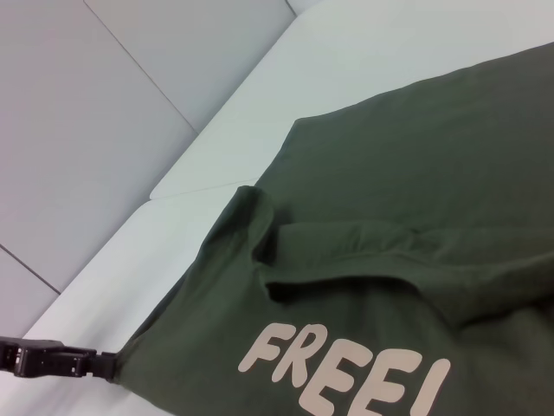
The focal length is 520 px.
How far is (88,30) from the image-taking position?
0.892 meters

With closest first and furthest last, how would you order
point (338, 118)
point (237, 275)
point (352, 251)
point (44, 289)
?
1. point (352, 251)
2. point (237, 275)
3. point (338, 118)
4. point (44, 289)

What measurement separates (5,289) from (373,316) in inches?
25.02

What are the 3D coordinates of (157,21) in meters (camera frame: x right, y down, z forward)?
(-0.231, -0.349, 0.982)

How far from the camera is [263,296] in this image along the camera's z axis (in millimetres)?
459

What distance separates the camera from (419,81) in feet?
1.895

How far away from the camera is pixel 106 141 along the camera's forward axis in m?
0.900

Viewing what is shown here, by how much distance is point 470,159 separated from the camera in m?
0.415

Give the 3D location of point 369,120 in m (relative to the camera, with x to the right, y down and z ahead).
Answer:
(0.097, -0.099, 0.587)

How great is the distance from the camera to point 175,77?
39.33 inches

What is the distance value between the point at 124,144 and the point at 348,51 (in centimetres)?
41.4

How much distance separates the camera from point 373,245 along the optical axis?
413 mm

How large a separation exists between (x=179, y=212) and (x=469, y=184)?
468 mm

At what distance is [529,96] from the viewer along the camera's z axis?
16.88 inches

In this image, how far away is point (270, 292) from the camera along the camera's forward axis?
45.2 centimetres

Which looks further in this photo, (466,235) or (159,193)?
(159,193)

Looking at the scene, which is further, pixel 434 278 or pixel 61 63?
pixel 61 63

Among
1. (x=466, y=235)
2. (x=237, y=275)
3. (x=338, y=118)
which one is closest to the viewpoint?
(x=466, y=235)

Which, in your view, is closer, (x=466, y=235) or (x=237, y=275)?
(x=466, y=235)

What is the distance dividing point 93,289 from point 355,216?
17.91 inches

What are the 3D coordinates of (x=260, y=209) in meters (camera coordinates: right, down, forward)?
(-0.024, 0.000, 0.584)

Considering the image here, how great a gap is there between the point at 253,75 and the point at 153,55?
0.700ft

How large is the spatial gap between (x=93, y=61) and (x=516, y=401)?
33.29 inches
